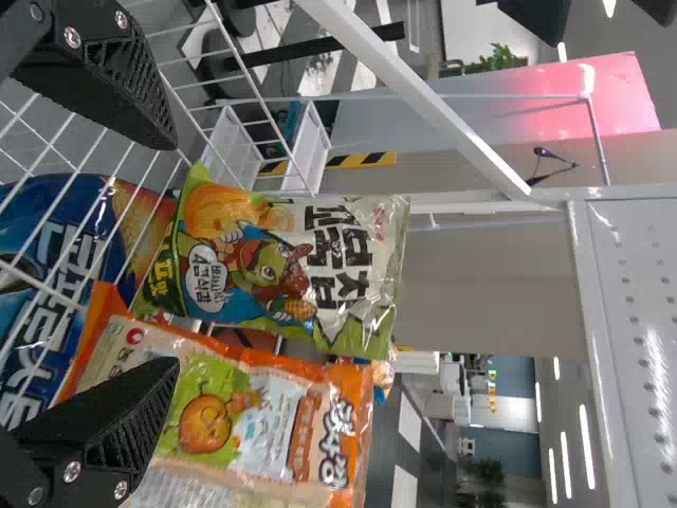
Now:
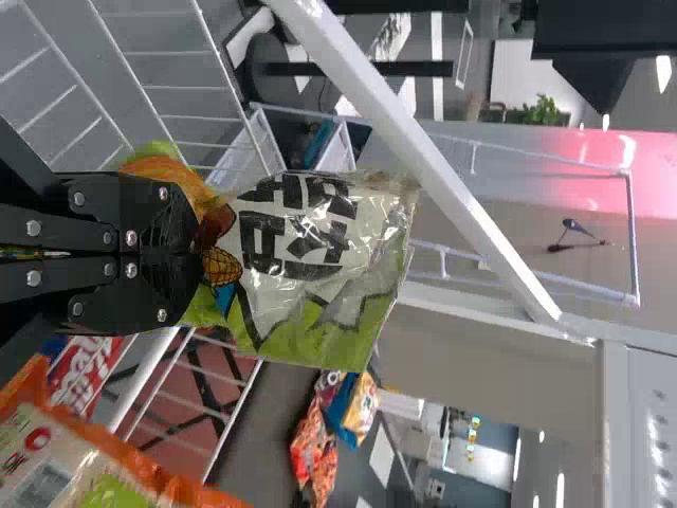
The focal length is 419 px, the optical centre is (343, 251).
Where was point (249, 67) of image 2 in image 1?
[207, 66]
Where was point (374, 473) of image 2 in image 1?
[406, 440]
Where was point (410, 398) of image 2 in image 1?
[425, 353]
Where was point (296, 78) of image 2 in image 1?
[255, 69]
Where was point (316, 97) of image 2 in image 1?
[278, 84]
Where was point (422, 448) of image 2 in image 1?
[446, 408]
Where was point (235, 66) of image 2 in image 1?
[194, 67]
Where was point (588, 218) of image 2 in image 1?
[558, 147]
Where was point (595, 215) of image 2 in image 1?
[564, 143]
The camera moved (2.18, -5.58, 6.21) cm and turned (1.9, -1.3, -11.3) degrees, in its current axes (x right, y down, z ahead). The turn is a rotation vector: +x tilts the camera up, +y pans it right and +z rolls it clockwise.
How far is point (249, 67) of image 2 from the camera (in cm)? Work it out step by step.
Match in image 1: (207, 66)
Lens distortion: small
Corrected for the turn = (207, 66) rotated by (-1.9, 1.3, 11.3) degrees = (256, 62)
Shift in x = 256 - 249 = 7 px, too small to triangulate
Depth ≈ 184.5 cm
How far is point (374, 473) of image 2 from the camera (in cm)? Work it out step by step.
Match in image 1: (406, 440)
Lens distortion: small
Corrected for the turn = (406, 440) rotated by (-1.9, 1.3, 11.3) degrees = (376, 467)
Shift in y = 467 - 473 = -6 px, too small to triangulate
Depth ≈ 576.2 cm
